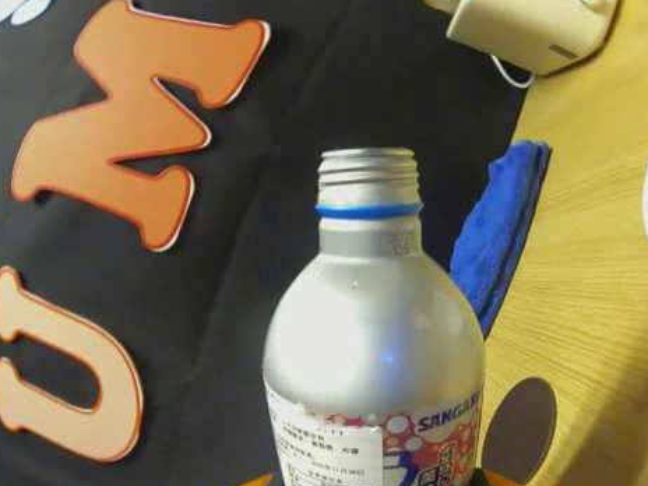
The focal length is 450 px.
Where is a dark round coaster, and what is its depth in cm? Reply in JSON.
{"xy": [521, 425], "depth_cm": 26.6}
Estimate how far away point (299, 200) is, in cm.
53.0
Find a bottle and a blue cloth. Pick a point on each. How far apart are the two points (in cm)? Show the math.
Bottle: at (373, 341), depth: about 9.3 cm
Blue cloth: at (497, 225), depth: about 42.4 cm
Offset in the image plane: about 15.6 cm
Depth offset = 42.4 - 9.3 = 33.1 cm
Distance = sqrt(offset in the image plane^2 + depth offset^2) = sqrt(15.6^2 + 33.1^2) = 36.6 cm
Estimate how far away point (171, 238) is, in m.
0.512
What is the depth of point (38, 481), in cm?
56.6
